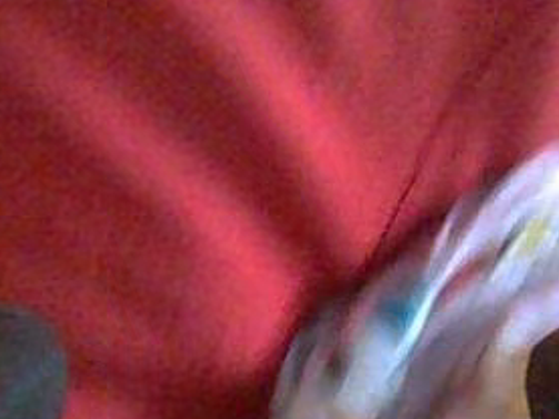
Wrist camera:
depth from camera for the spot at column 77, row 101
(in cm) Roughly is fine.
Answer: Maybe 25 cm.
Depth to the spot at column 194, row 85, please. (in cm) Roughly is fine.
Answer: Estimated at 27 cm.
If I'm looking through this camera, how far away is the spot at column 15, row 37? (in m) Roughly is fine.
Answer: The camera is 0.23 m from the spot at column 15, row 37.
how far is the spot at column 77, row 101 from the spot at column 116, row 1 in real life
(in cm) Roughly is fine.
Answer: Roughly 3 cm.
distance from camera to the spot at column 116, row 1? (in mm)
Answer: Estimated at 234 mm.
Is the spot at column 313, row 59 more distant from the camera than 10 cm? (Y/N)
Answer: Y
